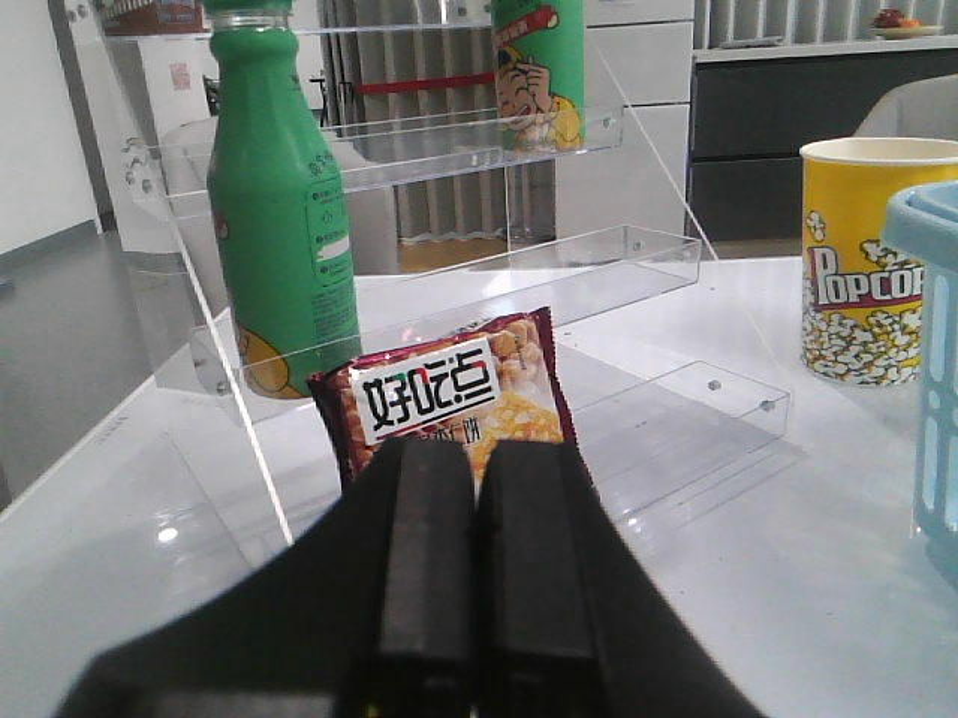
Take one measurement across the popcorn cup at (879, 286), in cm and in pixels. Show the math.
Physical size ≈ 19.7 cm
Opposite edges: (879, 138), (879, 385)
Size in pixels = 385 - 138 = 247 px
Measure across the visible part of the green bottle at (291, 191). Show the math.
Physical size ≈ 6.6 cm
Opposite edges: (211, 208), (343, 181)
Size in pixels = √((343 - 211)² + (208 - 181)²) = 135 px
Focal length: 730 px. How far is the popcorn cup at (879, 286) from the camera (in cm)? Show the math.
Depth = focal length · physical size / size in pixels = 730 · 19.7 / 247 = 58.2 cm
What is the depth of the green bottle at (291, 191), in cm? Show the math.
Depth = focal length · physical size / size in pixels = 730 · 6.6 / 135 = 35.7 cm
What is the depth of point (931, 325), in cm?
35.4
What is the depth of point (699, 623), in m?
0.361
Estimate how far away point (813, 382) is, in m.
0.597
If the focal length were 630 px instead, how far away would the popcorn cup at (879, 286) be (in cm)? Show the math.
Depth = focal length · physical size / size in pixels = 630 · 19.7 / 247 = 50.2 cm
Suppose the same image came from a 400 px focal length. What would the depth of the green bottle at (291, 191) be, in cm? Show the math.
Depth = focal length · physical size / size in pixels = 400 · 6.6 / 135 = 19.6 cm
